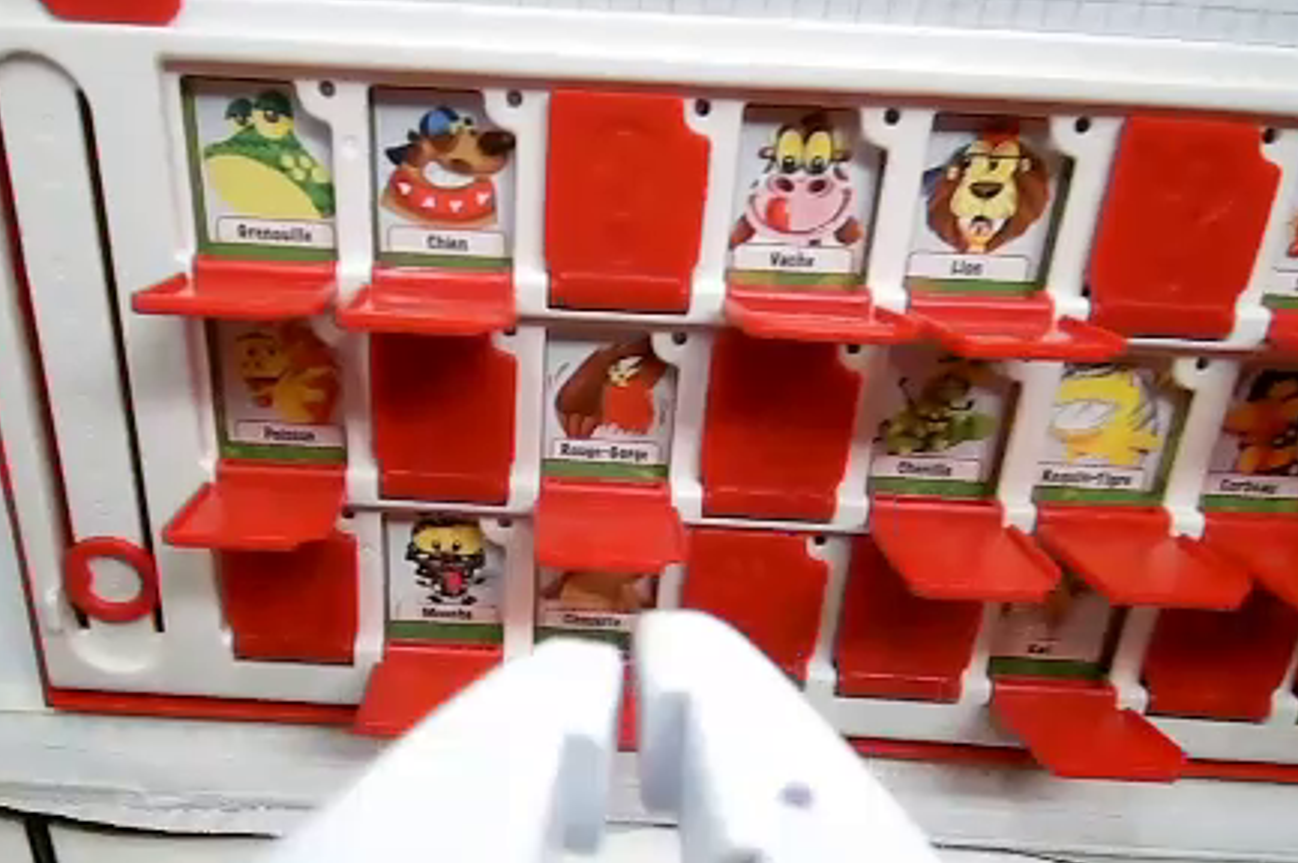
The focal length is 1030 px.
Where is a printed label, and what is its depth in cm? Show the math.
Position in the image: (259, 151)
Endpoints: (192, 175), (329, 160)
Apparent size = sqrt((329 - 192)^2 + (175 - 160)^2) = 138 px
Physical size: about 2.5 cm
Depth = focal length * physical size / apparent size = 1030 * 2.5 / 138 = 18.7 cm
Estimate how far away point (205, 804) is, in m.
0.23
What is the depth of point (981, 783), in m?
0.23
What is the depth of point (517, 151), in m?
0.18
